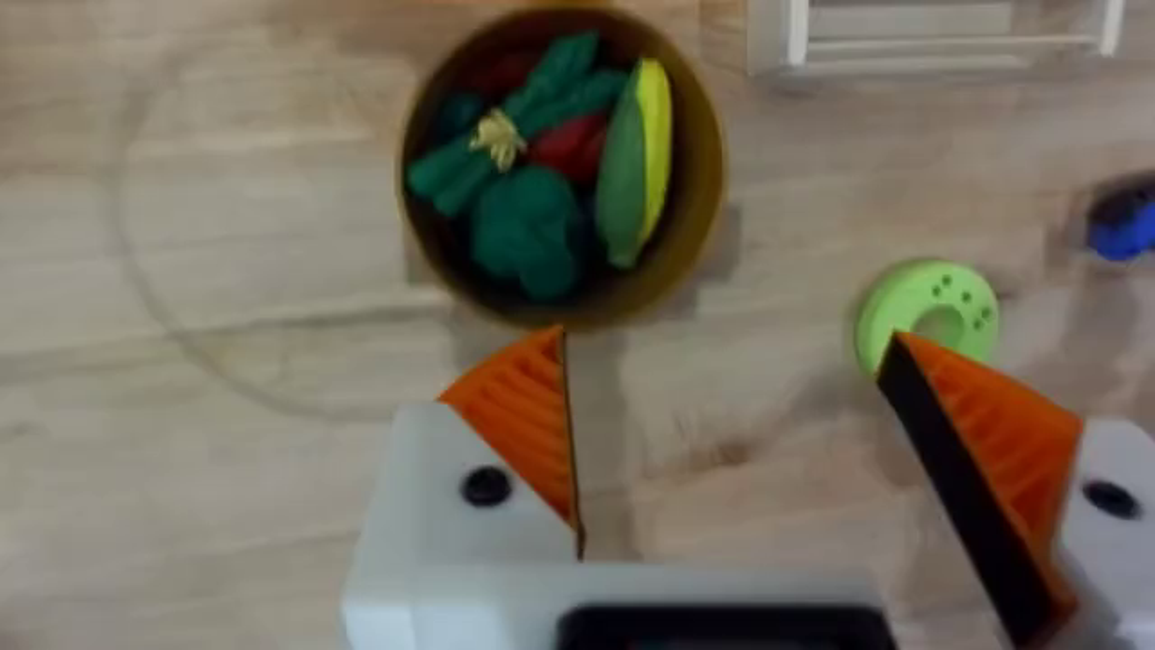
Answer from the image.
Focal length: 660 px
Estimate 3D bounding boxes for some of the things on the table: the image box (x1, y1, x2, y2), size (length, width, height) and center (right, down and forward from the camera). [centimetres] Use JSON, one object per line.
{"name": "brown bowl", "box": [397, 7, 727, 330], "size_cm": [13.8, 13.3, 9.2], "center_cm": [-1.2, -7.4, 32.1]}

